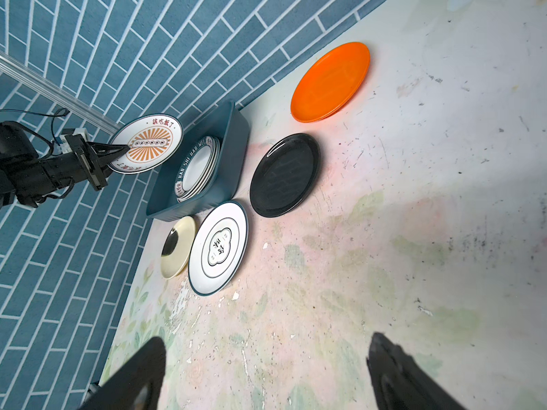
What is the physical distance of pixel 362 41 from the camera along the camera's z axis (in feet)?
1.431

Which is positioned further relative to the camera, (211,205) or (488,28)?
(211,205)

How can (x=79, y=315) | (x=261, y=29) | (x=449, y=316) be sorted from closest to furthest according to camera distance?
1. (x=449, y=316)
2. (x=261, y=29)
3. (x=79, y=315)

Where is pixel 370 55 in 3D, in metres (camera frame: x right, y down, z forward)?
(0.153, -0.221, 0.385)

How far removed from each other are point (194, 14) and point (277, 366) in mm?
640

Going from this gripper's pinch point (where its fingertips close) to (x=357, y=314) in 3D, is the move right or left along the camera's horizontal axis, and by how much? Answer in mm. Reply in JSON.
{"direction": "right", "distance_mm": 96}

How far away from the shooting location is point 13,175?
1.222ft

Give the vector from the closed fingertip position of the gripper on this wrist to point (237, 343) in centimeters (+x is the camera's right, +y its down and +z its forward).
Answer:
(-5.0, 14.2, 24.8)

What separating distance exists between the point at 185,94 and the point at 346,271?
0.653m

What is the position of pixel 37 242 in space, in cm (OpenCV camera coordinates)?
(-65.5, 9.8, 60.2)

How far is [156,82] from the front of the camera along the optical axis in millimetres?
657

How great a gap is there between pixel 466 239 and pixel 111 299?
0.886 m

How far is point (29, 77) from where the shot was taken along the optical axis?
25.77 inches

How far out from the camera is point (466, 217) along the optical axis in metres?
0.228

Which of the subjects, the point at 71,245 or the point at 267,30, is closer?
the point at 267,30

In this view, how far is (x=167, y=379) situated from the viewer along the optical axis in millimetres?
414

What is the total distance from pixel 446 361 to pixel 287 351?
16.3 cm

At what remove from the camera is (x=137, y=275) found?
2.289ft

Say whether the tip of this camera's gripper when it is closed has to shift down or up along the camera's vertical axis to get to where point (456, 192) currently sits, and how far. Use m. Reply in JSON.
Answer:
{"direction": "up", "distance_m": 0.066}

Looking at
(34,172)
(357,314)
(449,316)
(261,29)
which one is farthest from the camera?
(261,29)

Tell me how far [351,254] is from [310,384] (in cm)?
14.5

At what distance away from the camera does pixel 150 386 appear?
0.253 feet

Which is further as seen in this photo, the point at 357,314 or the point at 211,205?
the point at 211,205

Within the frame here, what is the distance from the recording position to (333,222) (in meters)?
0.318

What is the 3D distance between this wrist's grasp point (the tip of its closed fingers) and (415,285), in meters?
0.201

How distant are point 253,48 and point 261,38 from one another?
0.028m

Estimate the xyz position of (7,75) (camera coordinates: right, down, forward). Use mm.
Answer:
(-756, -343, 633)
